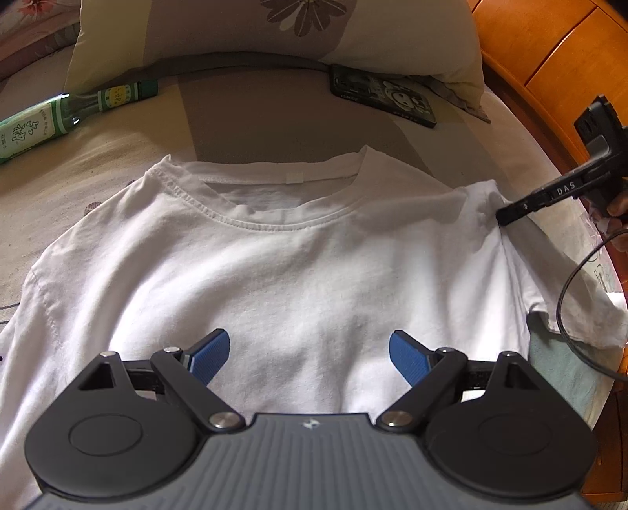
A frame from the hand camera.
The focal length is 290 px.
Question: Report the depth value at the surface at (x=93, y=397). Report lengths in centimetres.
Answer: Its depth is about 5.6 centimetres.

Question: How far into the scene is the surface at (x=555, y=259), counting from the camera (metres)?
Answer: The depth is 0.310 metres.

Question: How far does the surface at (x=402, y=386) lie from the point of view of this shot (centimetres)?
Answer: It's 19.2 centimetres away.

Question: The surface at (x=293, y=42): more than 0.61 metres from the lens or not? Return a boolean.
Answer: False

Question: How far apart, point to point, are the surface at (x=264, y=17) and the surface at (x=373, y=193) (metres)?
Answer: Looks like 0.245 metres.

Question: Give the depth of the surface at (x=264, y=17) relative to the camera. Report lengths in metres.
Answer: It's about 0.244 metres away.

